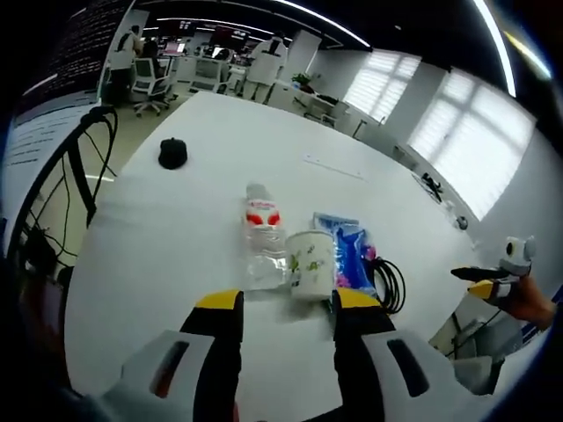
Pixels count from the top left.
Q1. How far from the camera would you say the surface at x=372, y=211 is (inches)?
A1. Roughly 19.9 in.

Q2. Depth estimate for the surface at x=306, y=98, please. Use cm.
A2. 326.4 cm or so.

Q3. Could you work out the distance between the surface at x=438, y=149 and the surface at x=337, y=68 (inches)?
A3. Best guess: 166.0 in.

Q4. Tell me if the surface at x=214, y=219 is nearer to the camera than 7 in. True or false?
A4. False.

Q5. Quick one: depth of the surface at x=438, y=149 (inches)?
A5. About 78.4 in.

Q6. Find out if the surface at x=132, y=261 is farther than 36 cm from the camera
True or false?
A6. False.

